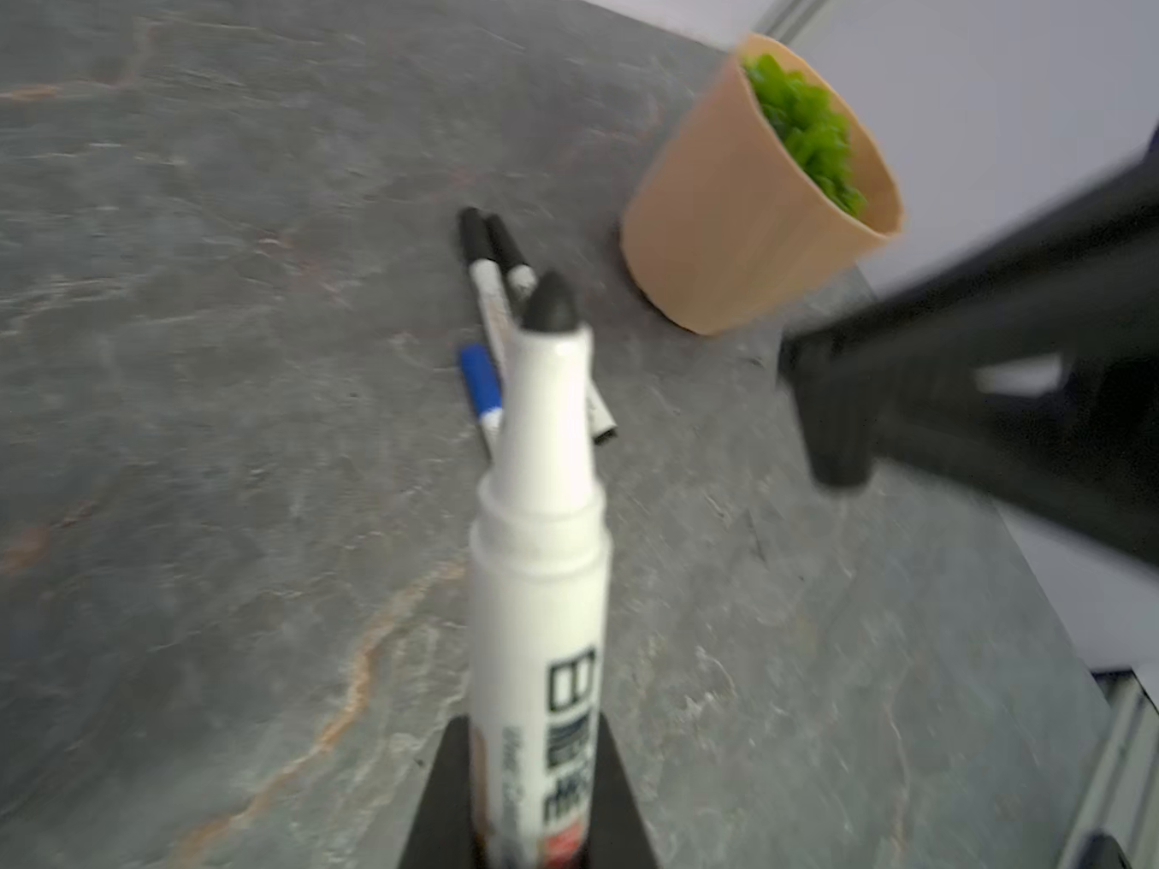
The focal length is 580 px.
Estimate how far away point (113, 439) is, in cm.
20.2
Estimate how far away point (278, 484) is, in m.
0.223
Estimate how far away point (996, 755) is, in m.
0.384
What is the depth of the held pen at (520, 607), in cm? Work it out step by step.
True span ≈ 1.3 cm
Opposite edges: (472, 606), (608, 610)
Span in pixels = sqrt((608 - 472)^2 + (610 - 606)^2) = 136 px
Distance from the camera = focal length * true span / span in pixels = 580 * 1.3 / 136 = 5.5 cm
